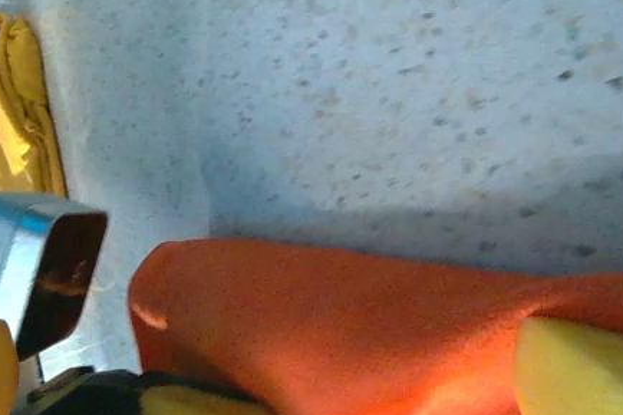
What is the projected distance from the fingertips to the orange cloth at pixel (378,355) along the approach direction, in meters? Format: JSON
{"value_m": 0.024}

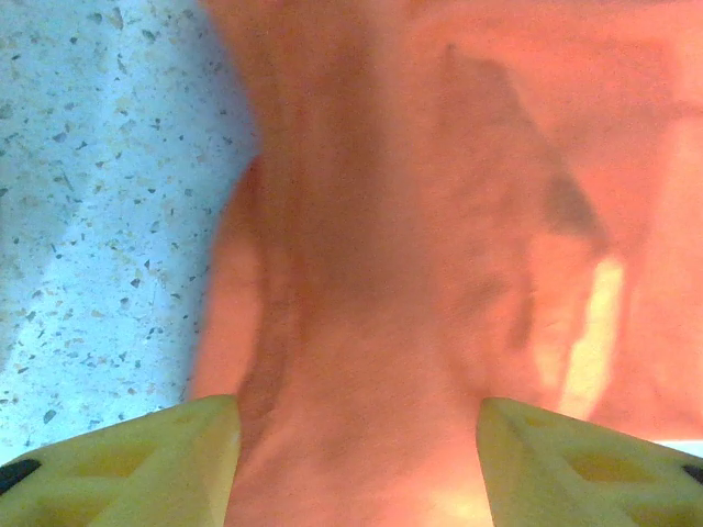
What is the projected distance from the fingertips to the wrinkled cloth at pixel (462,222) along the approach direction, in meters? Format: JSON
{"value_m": 0.103}

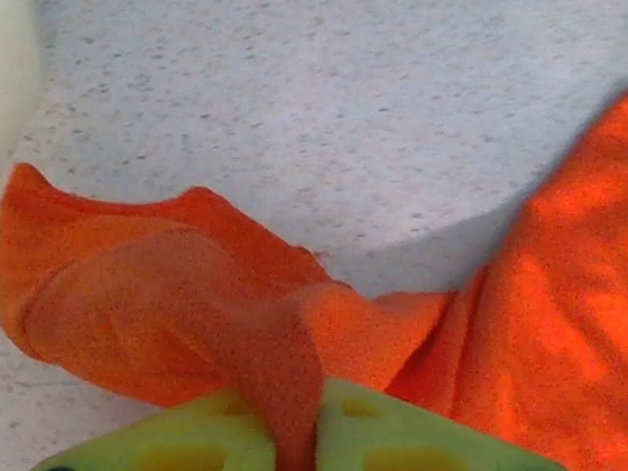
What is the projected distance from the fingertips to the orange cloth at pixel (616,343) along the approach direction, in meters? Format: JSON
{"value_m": 0.195}

